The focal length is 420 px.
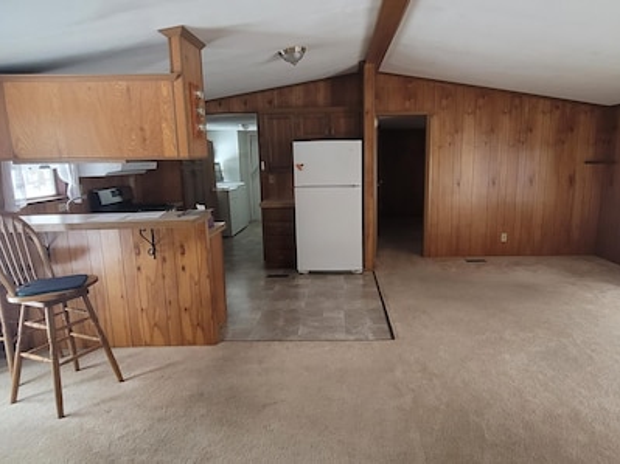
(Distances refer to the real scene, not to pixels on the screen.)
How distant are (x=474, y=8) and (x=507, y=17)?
0.78 ft

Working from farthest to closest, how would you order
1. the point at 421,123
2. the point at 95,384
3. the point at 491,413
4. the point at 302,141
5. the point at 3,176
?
the point at 421,123, the point at 302,141, the point at 3,176, the point at 95,384, the point at 491,413

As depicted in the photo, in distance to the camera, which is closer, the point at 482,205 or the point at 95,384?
the point at 95,384

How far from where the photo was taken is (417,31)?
10.5ft

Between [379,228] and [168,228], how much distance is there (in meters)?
5.15

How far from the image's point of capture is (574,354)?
8.54ft

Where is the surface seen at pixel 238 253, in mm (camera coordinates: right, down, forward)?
(-948, 292, 5806)

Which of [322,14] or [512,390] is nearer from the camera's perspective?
[512,390]

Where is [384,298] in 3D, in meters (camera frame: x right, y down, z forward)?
(0.68, 0.60, 3.76)

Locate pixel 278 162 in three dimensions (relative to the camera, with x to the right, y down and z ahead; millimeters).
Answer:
(-359, -840, 5126)

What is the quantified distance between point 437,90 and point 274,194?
2.30m

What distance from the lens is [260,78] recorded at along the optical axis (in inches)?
171

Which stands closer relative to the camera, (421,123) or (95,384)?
(95,384)

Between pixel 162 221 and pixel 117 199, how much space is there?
83.0 inches

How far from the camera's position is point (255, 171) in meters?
8.83

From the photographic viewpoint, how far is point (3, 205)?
3.12 meters

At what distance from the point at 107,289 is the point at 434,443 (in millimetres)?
2252

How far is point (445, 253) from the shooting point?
17.3ft

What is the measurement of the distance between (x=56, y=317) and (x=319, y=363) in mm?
1766

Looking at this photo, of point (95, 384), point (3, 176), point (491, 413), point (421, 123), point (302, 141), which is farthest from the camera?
point (421, 123)

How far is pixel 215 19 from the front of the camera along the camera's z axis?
2500 millimetres

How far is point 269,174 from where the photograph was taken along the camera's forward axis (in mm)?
5157

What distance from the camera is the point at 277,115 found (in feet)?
16.6
